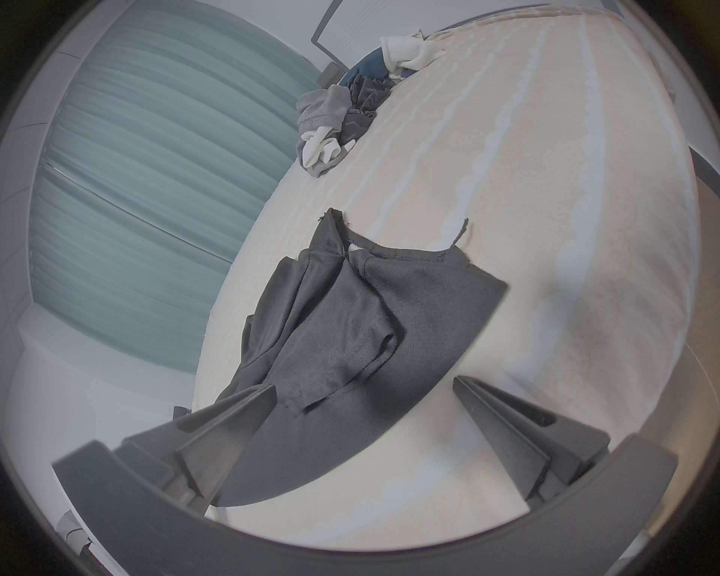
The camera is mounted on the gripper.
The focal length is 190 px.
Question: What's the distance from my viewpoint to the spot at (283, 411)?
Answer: It's roughly 14.9 centimetres from the lens.

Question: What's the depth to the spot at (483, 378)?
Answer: That's 7.3 centimetres.

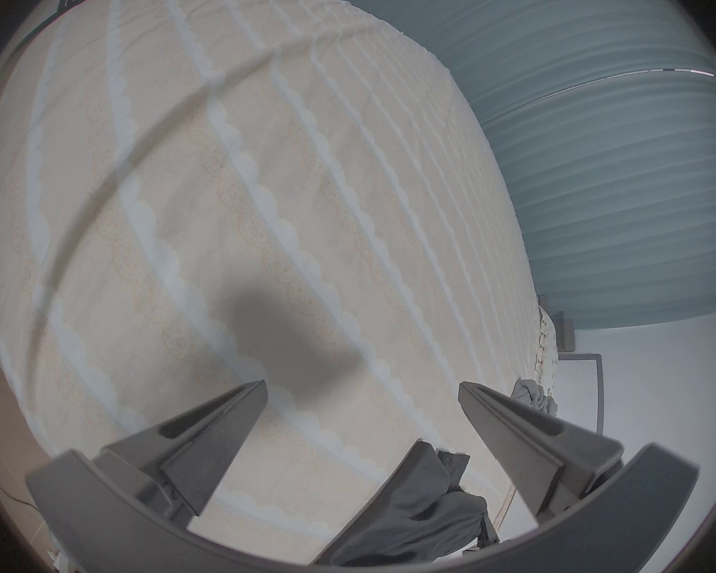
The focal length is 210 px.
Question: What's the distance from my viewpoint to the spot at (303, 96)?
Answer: It's roughly 15.8 centimetres from the lens.

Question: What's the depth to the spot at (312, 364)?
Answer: That's 14.3 centimetres.

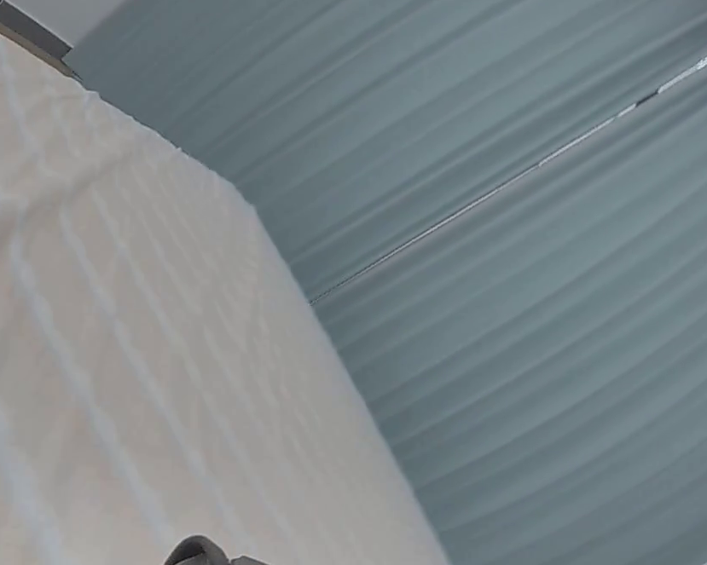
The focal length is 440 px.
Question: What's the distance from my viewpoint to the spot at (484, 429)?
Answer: It's roughly 152.2 centimetres from the lens.

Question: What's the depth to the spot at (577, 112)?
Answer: That's 155.3 centimetres.

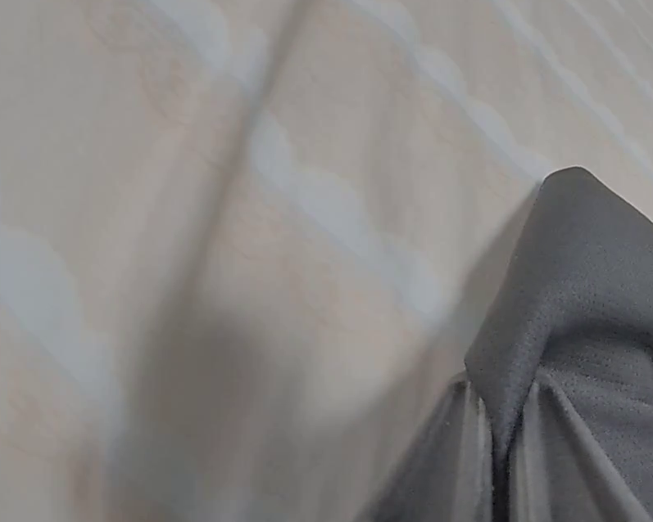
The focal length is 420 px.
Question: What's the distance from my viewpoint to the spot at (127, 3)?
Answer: It's roughly 11.3 centimetres from the lens.

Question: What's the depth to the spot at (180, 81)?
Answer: That's 11.3 centimetres.

